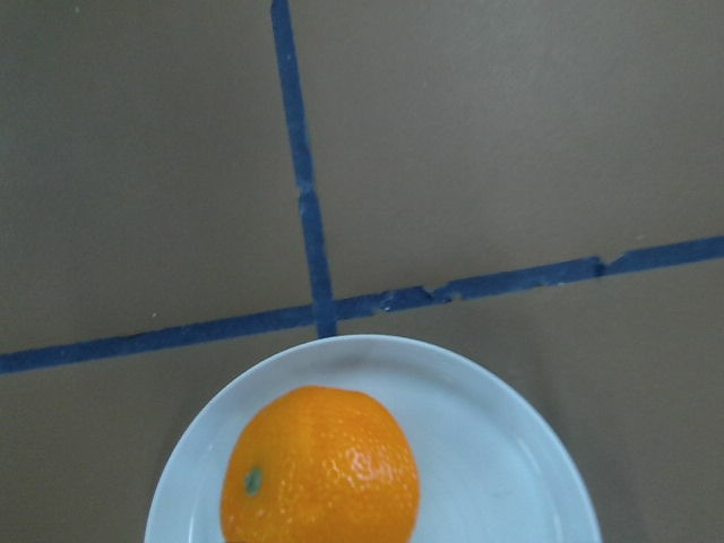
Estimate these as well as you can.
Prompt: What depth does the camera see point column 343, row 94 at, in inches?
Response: 11.1 inches

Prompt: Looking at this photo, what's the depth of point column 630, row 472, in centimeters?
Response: 24.1 centimeters

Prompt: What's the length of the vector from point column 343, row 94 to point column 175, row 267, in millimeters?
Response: 130 millimeters

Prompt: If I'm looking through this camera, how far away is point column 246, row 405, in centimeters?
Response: 25.8 centimeters

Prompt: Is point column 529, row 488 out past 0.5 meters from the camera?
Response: nope

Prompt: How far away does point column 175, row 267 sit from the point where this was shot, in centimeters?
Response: 27.9 centimeters

